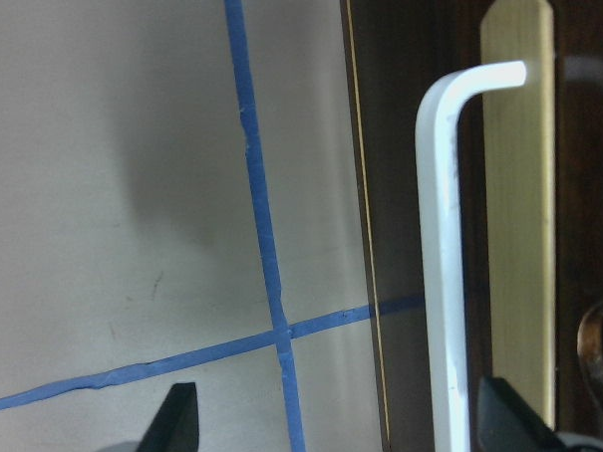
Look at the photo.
How far does the camera sit from the spot at (69, 49)? (Unit: centimeters)
24.5 centimetres
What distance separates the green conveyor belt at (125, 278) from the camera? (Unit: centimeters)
not in frame
At which pixel can you see a pale wood strip, and how far away, in centimeters?
(516, 182), 15.2 centimetres
